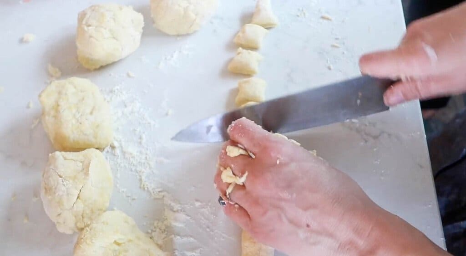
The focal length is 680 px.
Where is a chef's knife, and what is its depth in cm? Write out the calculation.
Pixel: (298, 110)
Edge pixels: (174, 137), (392, 81)
Size in the image = sqrt((392 - 174)**2 + (137 - 81)**2) = 225 px
Actual size ~ 20.1 cm
Distance = focal length * actual size / size in the image = 680 * 20.1 / 225 = 60.7 cm
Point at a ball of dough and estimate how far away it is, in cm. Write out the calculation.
Pixel: (76, 189)
Edge pixels: (61, 232), (90, 149)
Size in the image = sqrt((90 - 61)**2 + (232 - 149)**2) = 88 px
Actual size ~ 7.7 cm
Distance = focal length * actual size / size in the image = 680 * 7.7 / 88 = 59.5 cm
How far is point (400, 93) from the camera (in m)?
0.573
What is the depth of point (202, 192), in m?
0.621
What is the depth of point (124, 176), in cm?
62.9
